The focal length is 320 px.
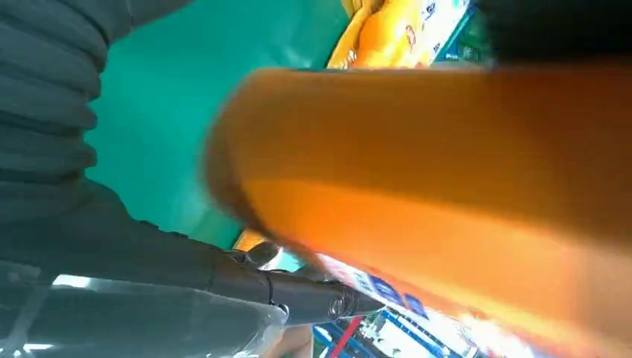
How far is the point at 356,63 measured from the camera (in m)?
0.443

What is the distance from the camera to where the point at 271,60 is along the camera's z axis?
0.342 m

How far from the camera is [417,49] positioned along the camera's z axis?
48.7 centimetres

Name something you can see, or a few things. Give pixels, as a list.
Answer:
- bottle [446,171]

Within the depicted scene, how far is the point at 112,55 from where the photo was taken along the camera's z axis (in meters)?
0.218
